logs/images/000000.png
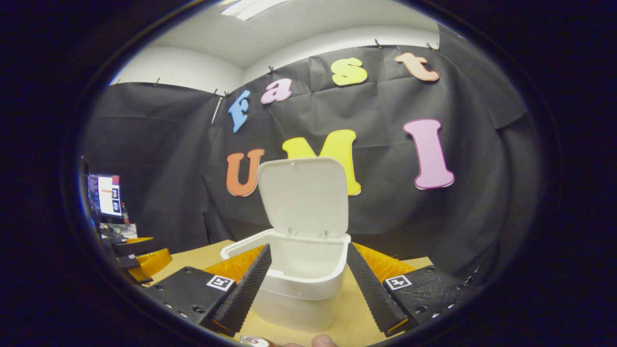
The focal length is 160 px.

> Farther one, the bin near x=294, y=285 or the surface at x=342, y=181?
the surface at x=342, y=181
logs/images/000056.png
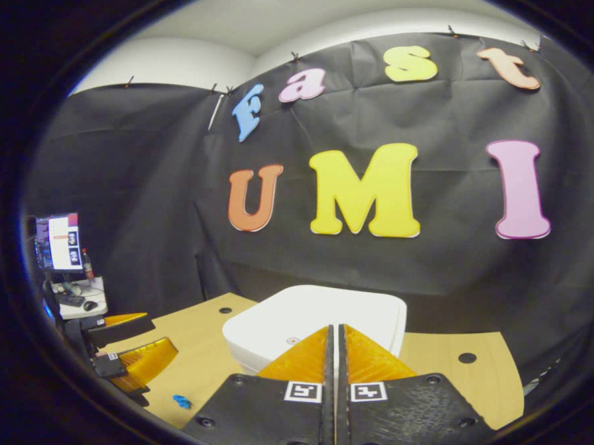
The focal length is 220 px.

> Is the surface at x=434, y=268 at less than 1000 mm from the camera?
yes
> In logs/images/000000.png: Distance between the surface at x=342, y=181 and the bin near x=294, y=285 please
Approximately 230 mm.
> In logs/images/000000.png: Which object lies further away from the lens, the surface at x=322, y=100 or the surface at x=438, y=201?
The surface at x=322, y=100, by depth.
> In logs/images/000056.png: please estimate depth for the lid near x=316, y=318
About 227 mm from the camera.
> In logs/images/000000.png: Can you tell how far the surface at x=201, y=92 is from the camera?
The camera is 928 mm from the surface at x=201, y=92.
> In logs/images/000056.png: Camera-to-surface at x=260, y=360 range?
160 mm, roughly.
